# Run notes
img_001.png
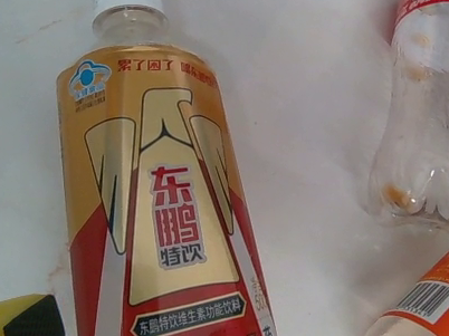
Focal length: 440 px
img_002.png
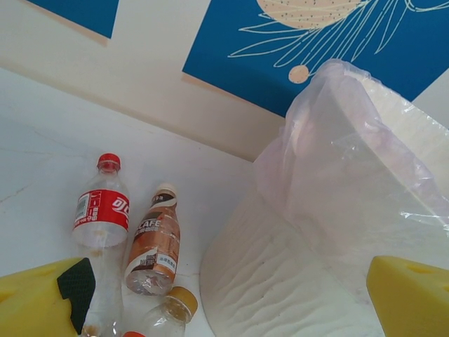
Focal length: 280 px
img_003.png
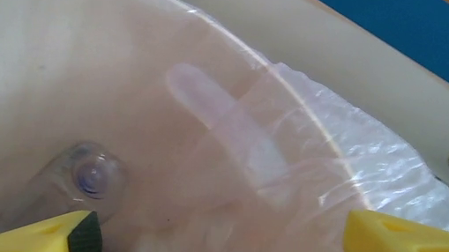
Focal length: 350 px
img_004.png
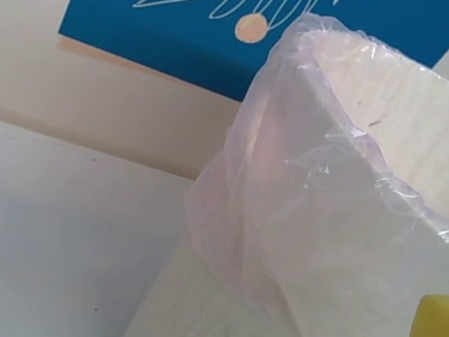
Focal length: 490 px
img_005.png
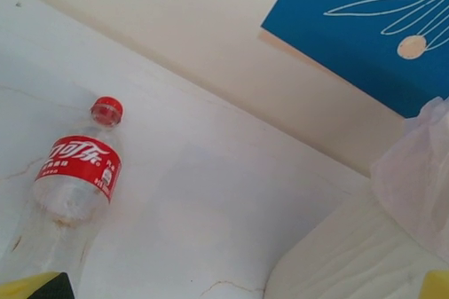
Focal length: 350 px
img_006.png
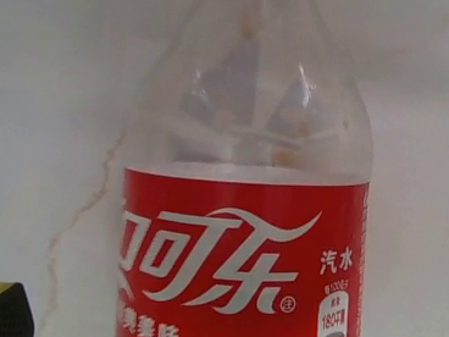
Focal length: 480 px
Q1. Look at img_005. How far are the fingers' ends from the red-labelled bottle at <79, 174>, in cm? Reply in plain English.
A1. Measured from the fingertips, the red-labelled bottle at <79, 174> is 23 centimetres away.

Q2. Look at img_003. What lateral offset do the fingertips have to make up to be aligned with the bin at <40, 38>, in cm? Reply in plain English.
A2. Taken left-right from the claw, the bin at <40, 38> is located 10 centimetres to the left.

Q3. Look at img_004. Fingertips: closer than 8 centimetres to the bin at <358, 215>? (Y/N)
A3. N.

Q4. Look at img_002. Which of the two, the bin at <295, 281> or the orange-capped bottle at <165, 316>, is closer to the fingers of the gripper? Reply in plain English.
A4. Out of the bin at <295, 281> and the orange-capped bottle at <165, 316>, the TCP is closer to the bin.

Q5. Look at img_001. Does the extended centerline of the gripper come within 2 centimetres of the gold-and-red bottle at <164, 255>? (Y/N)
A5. N.

